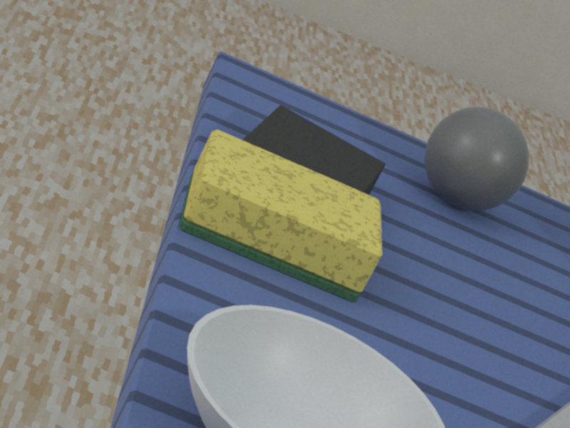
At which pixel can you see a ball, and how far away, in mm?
[477,158], 959 mm

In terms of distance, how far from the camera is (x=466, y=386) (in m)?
0.801

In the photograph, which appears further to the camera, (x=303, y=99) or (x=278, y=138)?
(x=303, y=99)

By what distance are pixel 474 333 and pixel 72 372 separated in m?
1.089

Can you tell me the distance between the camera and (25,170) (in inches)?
88.75

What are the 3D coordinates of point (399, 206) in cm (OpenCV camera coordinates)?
(7.1, -0.5, 96.1)

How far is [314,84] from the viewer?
3065 millimetres

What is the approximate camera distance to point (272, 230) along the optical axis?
0.807 meters

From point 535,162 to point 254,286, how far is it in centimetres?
250.4

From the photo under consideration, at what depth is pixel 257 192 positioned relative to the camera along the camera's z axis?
80.8 centimetres

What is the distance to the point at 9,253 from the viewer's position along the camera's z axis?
2044mm

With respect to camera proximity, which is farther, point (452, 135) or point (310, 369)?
point (452, 135)

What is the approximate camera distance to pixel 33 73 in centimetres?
254.9

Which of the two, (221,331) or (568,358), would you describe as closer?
(221,331)

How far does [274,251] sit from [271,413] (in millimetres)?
139

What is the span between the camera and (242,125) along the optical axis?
96.2 centimetres

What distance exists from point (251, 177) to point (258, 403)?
0.163 metres

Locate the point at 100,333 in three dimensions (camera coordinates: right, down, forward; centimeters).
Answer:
(-23.5, 15.3, 197.6)
